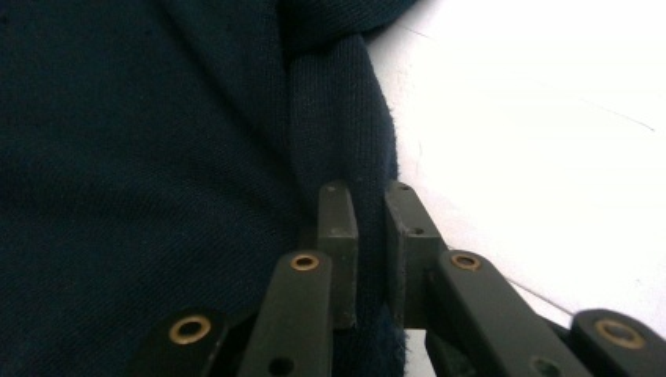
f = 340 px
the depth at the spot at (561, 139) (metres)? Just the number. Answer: 0.147
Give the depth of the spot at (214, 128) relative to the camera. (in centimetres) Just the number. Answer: 15.0
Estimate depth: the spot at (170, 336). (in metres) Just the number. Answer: 0.055
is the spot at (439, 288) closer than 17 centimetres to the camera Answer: yes
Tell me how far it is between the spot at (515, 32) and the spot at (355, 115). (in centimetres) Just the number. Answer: 11.9
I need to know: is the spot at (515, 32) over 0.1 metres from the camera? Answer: yes
